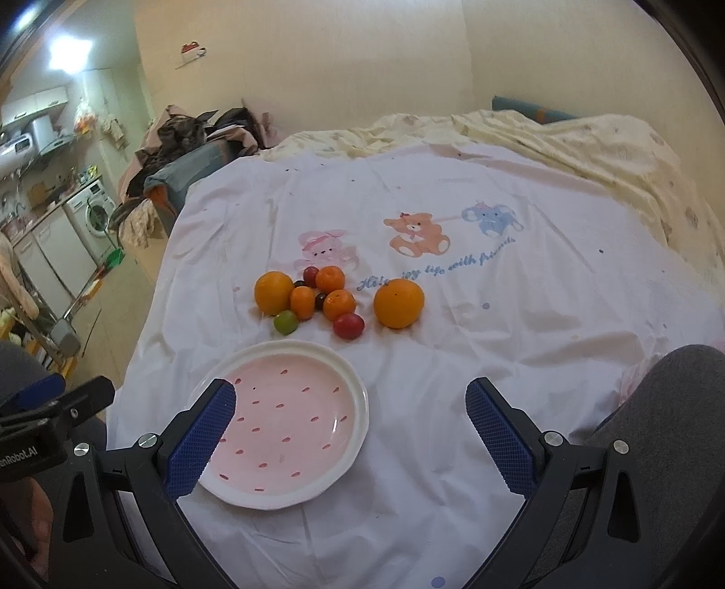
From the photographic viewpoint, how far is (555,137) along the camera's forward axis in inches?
24.44

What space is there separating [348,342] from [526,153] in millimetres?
876

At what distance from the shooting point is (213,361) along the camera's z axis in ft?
1.058

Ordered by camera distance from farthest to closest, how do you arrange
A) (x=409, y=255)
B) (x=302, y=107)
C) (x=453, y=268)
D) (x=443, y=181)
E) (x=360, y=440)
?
(x=302, y=107)
(x=443, y=181)
(x=409, y=255)
(x=453, y=268)
(x=360, y=440)

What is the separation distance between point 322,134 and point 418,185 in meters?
0.632

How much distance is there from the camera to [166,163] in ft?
2.368

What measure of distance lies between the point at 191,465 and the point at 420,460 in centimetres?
19.7

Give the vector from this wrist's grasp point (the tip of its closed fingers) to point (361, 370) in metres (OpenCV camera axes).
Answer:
(0.009, 0.040, 0.174)

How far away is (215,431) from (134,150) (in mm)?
3706

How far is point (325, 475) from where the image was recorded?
20.0 cm

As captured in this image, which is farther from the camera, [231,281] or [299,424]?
[231,281]

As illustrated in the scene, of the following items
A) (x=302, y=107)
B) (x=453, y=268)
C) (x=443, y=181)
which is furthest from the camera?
(x=302, y=107)

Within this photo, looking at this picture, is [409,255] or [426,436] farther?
[409,255]

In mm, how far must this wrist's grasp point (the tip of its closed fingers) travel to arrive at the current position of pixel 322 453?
151

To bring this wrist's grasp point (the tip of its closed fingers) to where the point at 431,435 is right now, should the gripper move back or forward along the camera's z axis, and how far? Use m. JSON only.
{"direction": "forward", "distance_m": 0.094}

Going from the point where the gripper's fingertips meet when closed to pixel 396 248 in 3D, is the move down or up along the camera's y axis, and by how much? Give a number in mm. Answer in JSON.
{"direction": "up", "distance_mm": 124}

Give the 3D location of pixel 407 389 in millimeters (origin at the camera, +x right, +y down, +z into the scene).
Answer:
(55, 88, 265)

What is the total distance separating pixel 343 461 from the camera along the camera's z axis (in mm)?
208

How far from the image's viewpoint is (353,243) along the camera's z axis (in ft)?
1.580

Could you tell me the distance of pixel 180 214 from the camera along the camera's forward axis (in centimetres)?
53.7

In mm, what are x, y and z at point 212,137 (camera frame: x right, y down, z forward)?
(-545, -641, 853)

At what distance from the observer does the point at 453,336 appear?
1.031 feet

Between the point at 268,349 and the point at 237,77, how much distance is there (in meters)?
1.703

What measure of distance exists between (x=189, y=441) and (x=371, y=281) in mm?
355

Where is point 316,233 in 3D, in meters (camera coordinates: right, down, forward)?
(-0.069, -0.133, 0.534)

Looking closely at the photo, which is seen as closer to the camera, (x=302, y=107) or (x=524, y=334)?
(x=524, y=334)

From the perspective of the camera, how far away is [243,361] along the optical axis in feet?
1.033
